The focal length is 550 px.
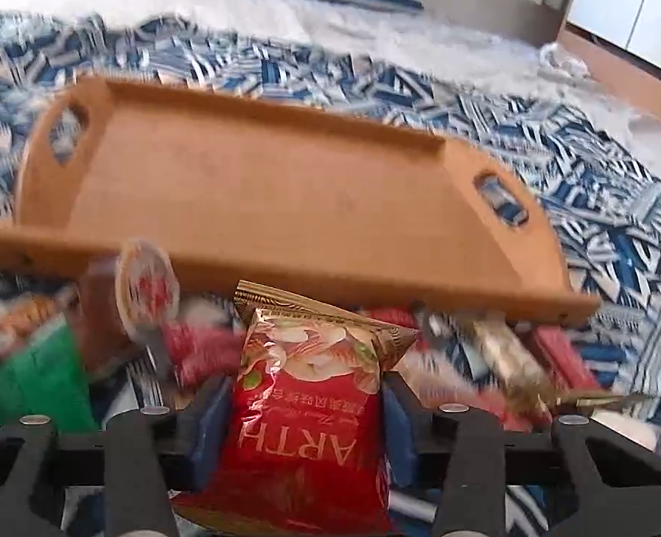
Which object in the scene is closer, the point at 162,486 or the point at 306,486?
the point at 162,486

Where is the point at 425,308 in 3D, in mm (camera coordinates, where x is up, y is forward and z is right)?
(-22, 305, 53)

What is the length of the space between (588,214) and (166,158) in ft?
1.353

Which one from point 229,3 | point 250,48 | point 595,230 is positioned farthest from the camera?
point 229,3

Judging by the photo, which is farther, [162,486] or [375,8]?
[375,8]

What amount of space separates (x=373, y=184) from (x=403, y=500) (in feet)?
0.922

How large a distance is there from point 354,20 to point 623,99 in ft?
2.693

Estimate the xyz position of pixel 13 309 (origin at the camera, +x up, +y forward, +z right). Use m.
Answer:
(-0.020, 0.225, -0.147)

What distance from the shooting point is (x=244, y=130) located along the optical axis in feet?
1.480

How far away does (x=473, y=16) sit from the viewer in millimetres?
1749

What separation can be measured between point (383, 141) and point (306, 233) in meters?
0.205

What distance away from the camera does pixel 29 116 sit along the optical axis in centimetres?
38.6

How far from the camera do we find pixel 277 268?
0.902 feet

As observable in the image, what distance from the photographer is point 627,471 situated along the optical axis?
0.261 ft

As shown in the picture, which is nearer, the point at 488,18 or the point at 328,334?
the point at 328,334

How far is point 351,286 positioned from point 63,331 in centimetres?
15.0

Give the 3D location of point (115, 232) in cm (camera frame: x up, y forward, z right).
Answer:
(2.0, 29.4, -12.1)

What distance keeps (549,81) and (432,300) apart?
3.430 feet

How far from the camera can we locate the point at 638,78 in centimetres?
130.1

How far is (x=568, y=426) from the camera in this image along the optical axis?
9.4cm

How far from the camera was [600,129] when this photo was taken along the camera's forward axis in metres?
0.880

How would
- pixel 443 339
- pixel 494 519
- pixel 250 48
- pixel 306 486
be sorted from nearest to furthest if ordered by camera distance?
pixel 494 519 < pixel 306 486 < pixel 443 339 < pixel 250 48

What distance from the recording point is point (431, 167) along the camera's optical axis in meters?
0.500
